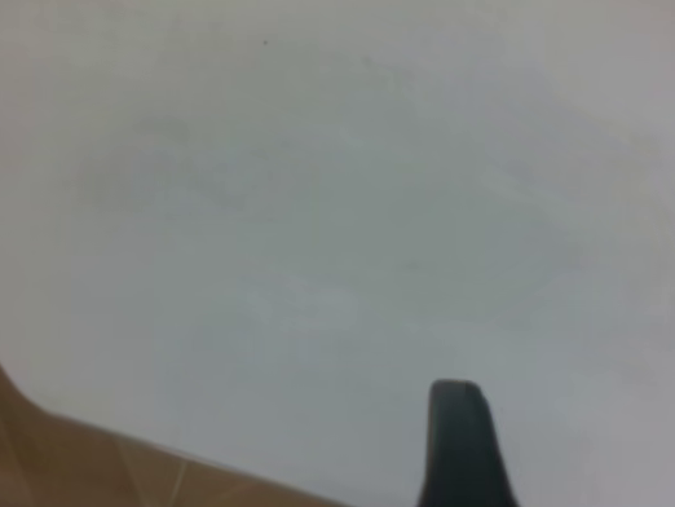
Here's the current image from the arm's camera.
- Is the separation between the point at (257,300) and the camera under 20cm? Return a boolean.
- False
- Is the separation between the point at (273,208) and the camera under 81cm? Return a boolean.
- True
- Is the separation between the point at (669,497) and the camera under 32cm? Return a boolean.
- False
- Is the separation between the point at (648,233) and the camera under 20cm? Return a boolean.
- False
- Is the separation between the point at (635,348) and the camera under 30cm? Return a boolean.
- False
